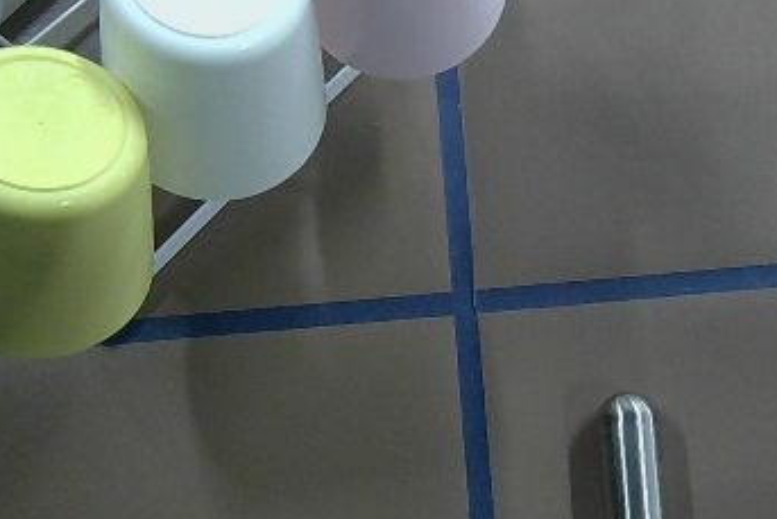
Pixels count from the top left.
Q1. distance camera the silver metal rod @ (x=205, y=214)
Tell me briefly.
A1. Roughly 43.6 cm from the viewpoint.

